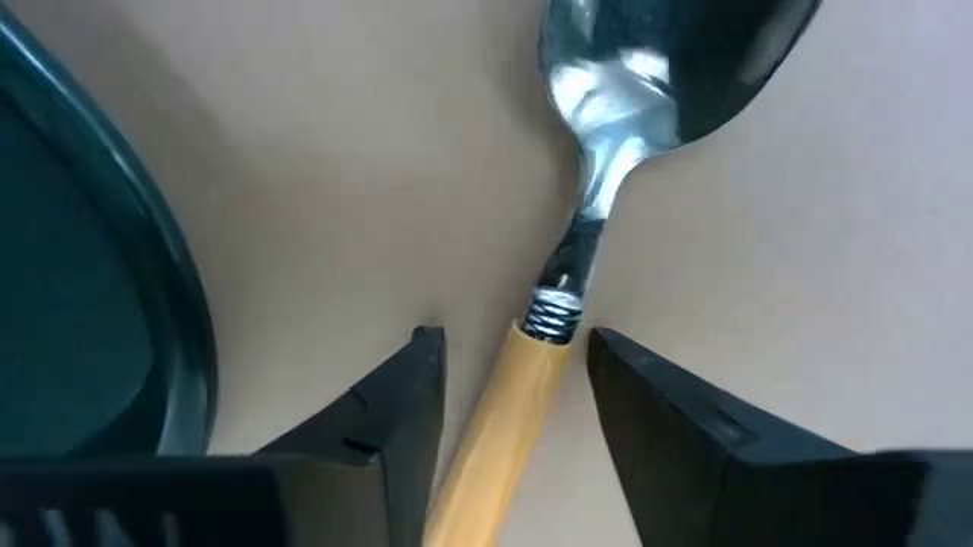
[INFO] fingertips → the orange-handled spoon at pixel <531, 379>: 1.1cm
